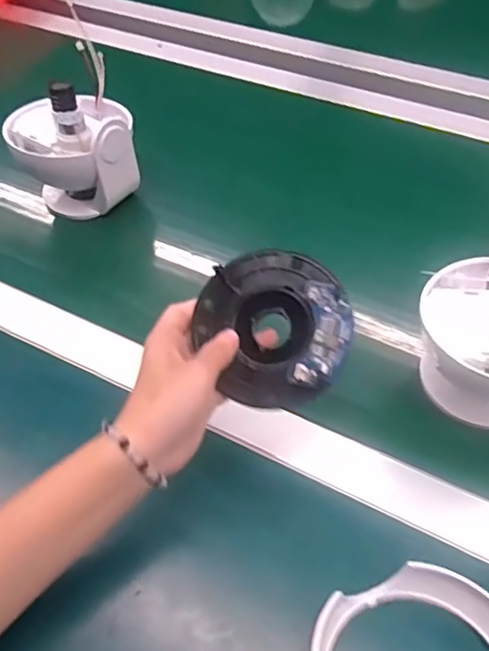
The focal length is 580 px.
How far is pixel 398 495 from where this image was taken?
413mm

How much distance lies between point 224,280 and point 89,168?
226 mm

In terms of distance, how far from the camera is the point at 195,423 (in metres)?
0.341

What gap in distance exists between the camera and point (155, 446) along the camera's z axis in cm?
32.4

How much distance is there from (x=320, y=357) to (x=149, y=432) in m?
0.116

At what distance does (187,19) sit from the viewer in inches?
40.69

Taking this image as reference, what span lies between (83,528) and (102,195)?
343 millimetres

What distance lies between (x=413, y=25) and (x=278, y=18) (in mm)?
473

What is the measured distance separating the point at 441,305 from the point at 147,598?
0.280 metres

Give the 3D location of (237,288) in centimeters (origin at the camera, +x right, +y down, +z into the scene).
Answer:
(-0.4, -2.4, 38.4)

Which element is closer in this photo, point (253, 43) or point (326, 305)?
point (326, 305)

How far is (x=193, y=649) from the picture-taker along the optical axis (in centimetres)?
33.6

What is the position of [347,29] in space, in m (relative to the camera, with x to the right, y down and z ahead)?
(0.243, -0.697, 1.410)

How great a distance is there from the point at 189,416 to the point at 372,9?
1317 mm

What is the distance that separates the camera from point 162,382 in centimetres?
33.0

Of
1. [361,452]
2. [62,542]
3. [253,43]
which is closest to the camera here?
[62,542]

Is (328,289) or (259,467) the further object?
(259,467)

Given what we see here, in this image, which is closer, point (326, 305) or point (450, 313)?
point (326, 305)

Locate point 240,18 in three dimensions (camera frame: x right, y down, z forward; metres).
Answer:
(-0.009, -0.778, 1.515)

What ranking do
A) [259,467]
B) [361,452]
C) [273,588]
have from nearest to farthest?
[273,588] → [259,467] → [361,452]

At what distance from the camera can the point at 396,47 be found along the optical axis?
4.622 ft

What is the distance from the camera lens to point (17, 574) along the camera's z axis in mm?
303

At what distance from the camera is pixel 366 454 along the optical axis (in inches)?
17.79
